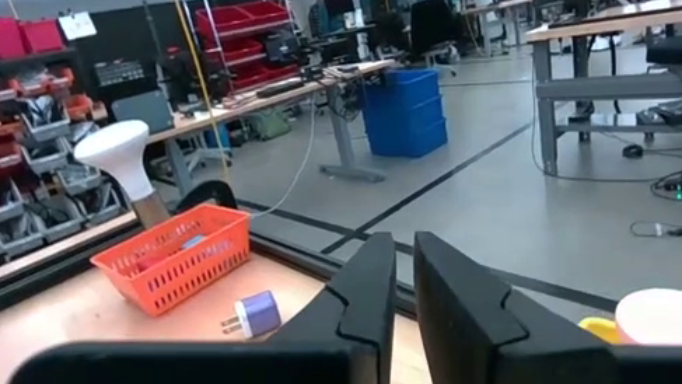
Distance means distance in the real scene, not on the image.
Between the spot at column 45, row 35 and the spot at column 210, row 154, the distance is 2.01 metres.
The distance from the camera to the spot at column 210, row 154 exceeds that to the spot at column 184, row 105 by 1.32 metres.
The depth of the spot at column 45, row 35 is 1.96 metres.
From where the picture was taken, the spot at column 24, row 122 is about 1.90 metres away.
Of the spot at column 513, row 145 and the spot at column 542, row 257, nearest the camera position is the spot at column 542, row 257.
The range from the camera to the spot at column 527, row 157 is 2.80 metres.
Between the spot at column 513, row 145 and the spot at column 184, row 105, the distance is 2.14 metres.
